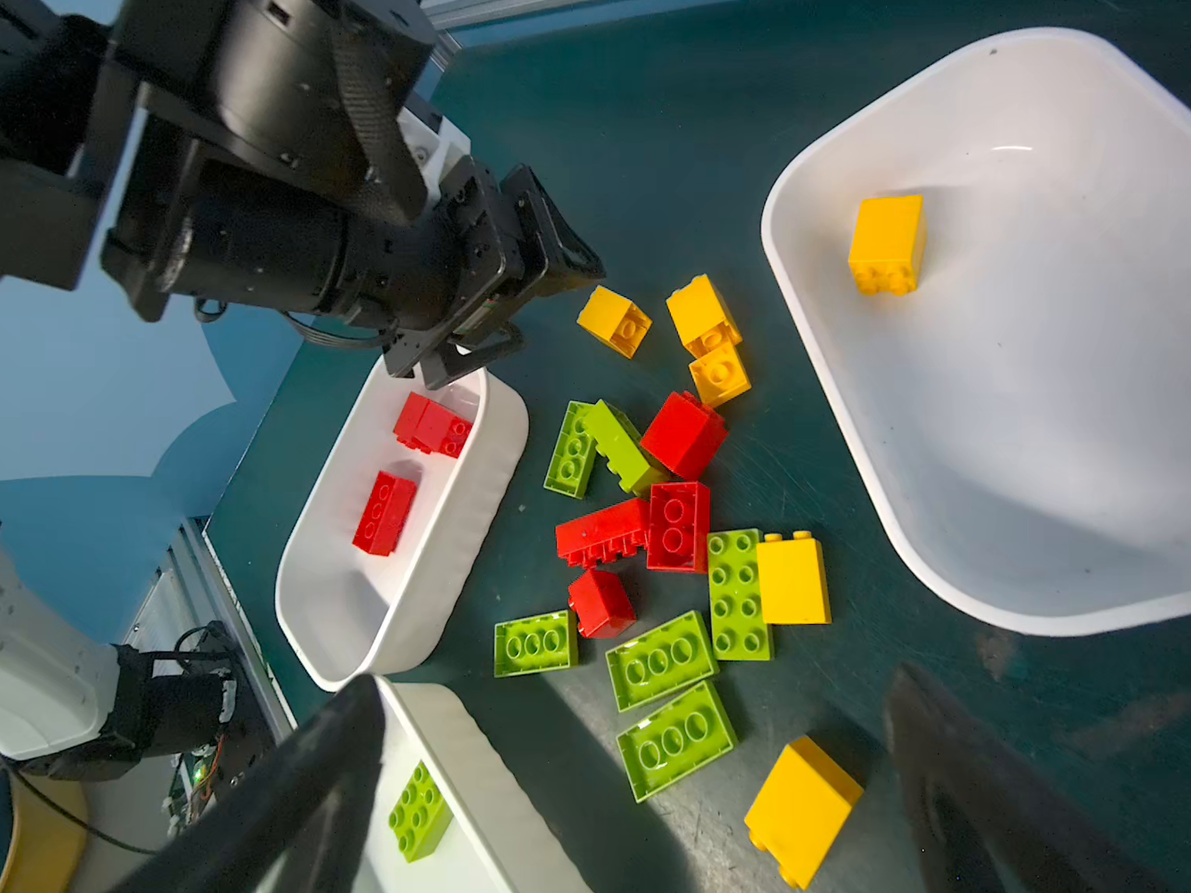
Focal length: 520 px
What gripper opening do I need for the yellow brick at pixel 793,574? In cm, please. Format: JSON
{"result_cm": 3.3}
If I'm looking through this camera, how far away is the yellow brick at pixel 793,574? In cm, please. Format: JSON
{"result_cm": 27.4}
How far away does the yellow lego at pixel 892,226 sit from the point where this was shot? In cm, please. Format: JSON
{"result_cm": 28.7}
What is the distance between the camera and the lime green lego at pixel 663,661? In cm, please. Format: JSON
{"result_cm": 30.4}
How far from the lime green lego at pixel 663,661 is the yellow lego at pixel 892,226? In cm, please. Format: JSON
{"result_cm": 26.2}
